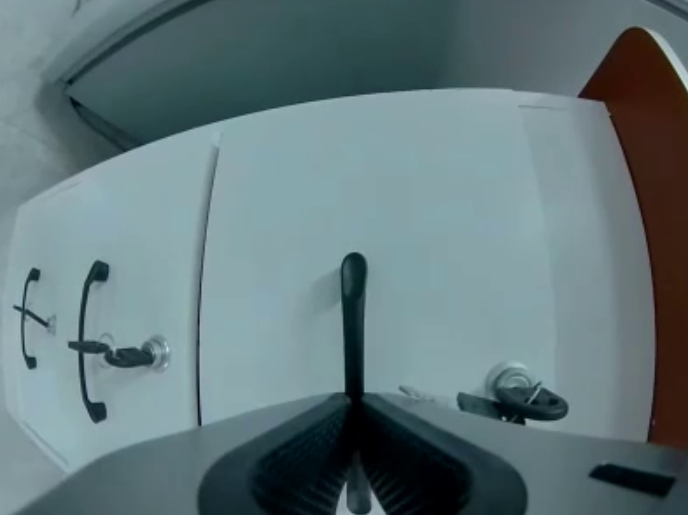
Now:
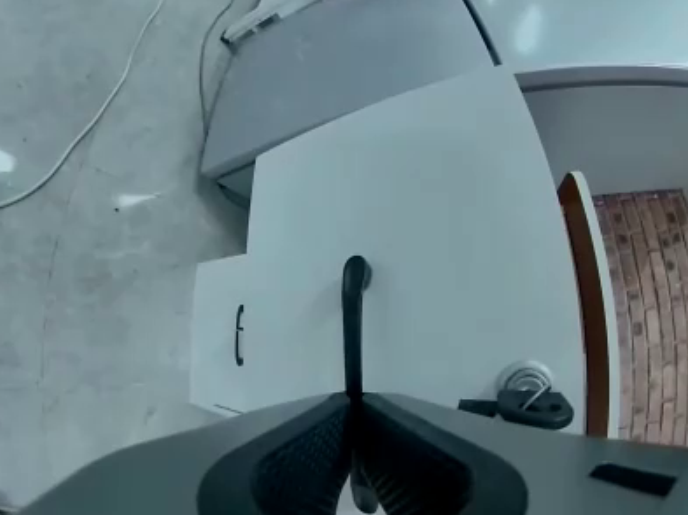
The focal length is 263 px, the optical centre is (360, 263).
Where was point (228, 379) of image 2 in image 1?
[27, 385]
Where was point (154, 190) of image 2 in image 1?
out of view
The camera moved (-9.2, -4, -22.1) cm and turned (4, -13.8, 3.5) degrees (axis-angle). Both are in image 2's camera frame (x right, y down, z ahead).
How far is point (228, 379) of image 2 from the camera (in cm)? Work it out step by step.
Same point in image 1: (27, 385)
Lens distortion: too large to triangulate
Depth ≈ 47.9 cm
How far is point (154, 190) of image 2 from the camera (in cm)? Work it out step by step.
Same point in image 1: out of view, so can't triangulate
Depth ≈ 50.0 cm
